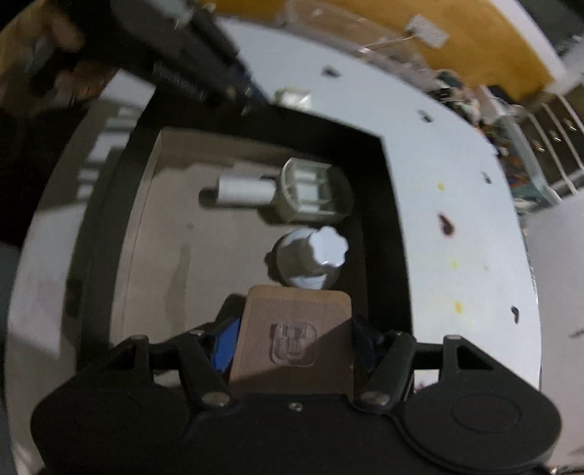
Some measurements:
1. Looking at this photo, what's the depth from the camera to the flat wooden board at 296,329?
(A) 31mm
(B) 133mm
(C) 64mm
B
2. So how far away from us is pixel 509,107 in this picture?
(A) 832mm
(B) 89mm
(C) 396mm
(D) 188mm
A
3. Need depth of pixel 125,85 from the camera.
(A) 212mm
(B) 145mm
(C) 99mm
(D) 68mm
A
